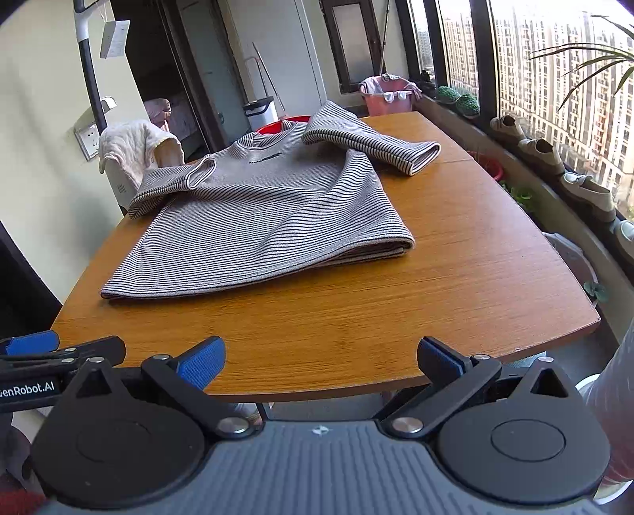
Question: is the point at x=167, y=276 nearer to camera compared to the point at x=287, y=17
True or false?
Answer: true

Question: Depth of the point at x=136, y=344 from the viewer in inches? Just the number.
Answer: 9

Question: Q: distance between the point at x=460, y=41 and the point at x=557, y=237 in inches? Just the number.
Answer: 53

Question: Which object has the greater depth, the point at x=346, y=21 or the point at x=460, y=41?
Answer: point at x=346, y=21

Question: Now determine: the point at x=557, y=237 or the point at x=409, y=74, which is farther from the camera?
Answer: point at x=409, y=74

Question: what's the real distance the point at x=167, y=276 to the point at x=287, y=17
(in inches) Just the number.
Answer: 102

